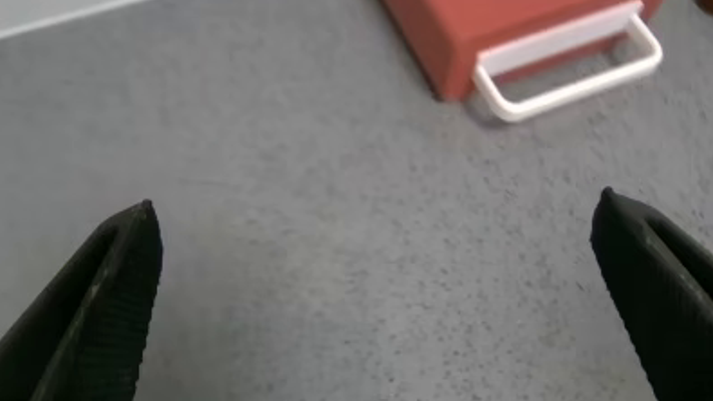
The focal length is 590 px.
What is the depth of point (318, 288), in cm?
43.5
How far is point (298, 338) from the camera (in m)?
0.42
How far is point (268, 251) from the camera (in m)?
0.45
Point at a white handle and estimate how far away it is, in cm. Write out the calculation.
Location: (616, 18)
Endpoints: (554, 28), (579, 97)
Size in the image = sqrt((579 - 554)**2 + (97 - 28)**2) = 73 px
Physical size ~ 6.0 cm
Depth = focal length * physical size / size in the image = 590 * 6.0 / 73 = 48.5 cm
